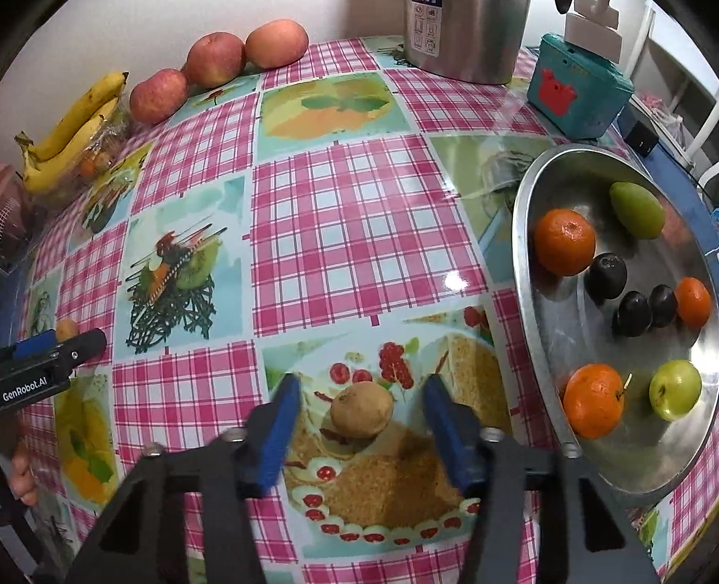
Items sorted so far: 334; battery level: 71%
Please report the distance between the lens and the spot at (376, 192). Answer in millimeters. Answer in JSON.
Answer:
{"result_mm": 163}
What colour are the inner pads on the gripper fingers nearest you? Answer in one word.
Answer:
Blue
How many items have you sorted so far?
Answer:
334 items
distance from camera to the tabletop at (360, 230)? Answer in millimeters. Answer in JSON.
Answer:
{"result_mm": 154}
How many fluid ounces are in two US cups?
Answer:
Two US cups hold 16 US fluid ounces.
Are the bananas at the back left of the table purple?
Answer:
No, they're yellow.
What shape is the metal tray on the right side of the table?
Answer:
The metal tray is oval.
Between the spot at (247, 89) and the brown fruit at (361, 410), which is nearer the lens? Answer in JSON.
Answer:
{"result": "brown fruit at (361, 410)"}
